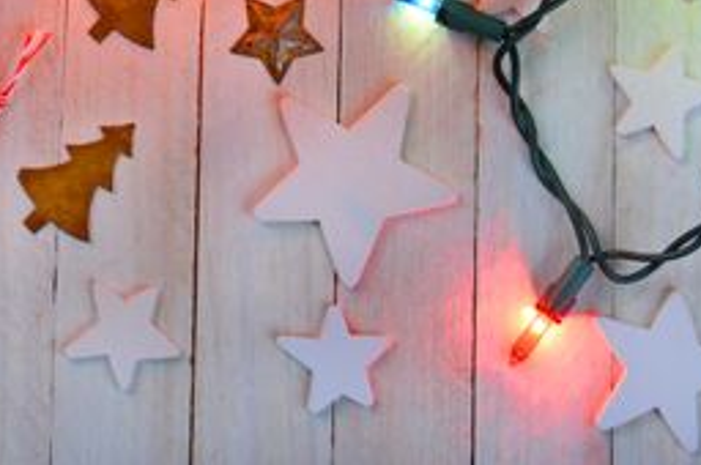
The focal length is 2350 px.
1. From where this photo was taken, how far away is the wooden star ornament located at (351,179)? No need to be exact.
81 cm
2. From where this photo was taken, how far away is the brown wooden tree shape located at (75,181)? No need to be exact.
81 cm
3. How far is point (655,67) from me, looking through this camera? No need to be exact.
81 cm
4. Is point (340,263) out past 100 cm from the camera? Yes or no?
no
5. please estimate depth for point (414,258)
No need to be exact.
81 cm
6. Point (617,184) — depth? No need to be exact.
81 cm
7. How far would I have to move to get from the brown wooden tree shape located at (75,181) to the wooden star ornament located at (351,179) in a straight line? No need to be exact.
9 cm
